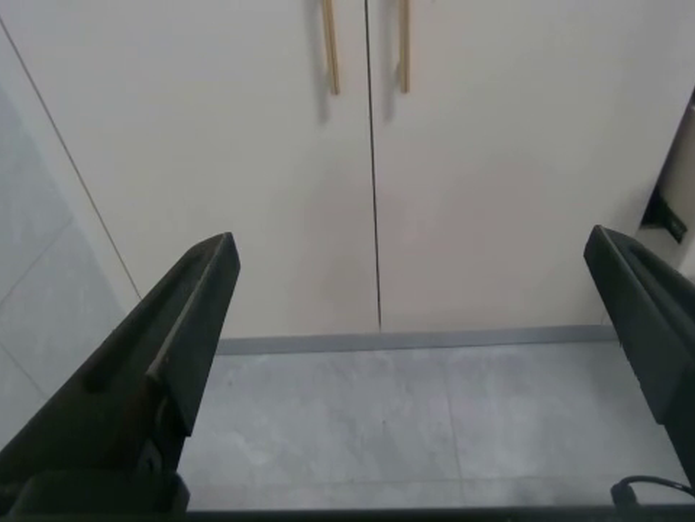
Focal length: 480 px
What's the camera depth reading for the point at x=458, y=471 (inches)? Round it.
Answer: 31 in
Which one is more distant from the lens: the point at x=510, y=150 or the point at x=390, y=453?
Answer: the point at x=390, y=453
Could you check which is nearer to the camera, the point at x=549, y=119 or the point at x=104, y=253?
Answer: the point at x=549, y=119
Checking: how far is the point at x=446, y=177 from my camera right now (inches)? Round it.
Answer: 26 in
